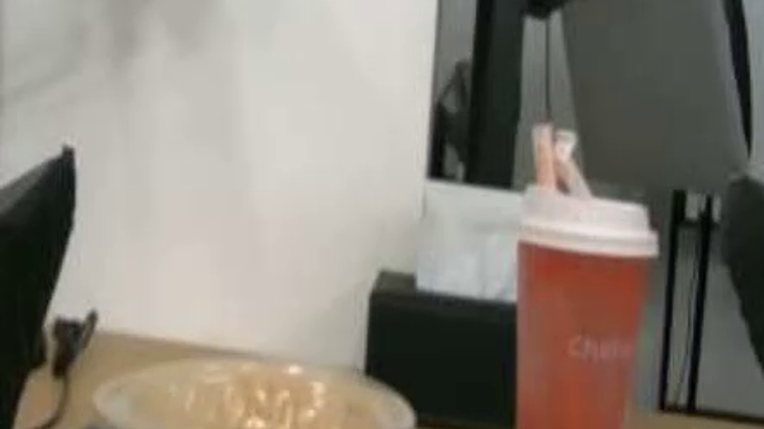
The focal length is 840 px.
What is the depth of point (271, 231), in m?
0.986
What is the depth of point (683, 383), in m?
2.753
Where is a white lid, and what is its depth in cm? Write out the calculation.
Location: (592, 226)
Edges: (522, 213), (656, 236)
Size in pixels = √((656 - 522)² + (236 - 213)²) = 136 px
Real size ≈ 7.8 cm
Depth = focal length · real size / size in pixels = 840 · 7.8 / 136 = 48.2 cm
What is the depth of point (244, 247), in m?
0.992
